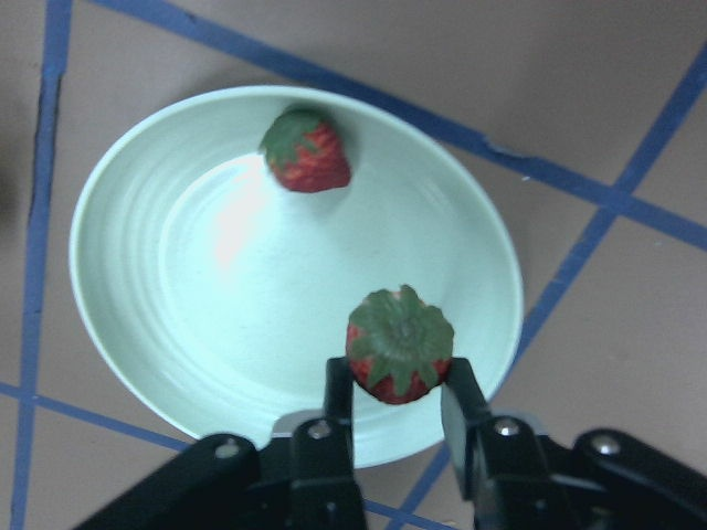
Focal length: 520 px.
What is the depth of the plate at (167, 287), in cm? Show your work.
Actual size: about 18.8 cm
Edge pixels: (76, 303), (499, 213)
Size in pixels = sqrt((499 - 76)^2 + (303 - 213)^2) = 432 px
Depth = focal length * actual size / size in pixels = 520 * 18.8 / 432 = 22.6 cm
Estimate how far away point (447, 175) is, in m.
0.199
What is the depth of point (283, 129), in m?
0.191
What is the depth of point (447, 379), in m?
0.144
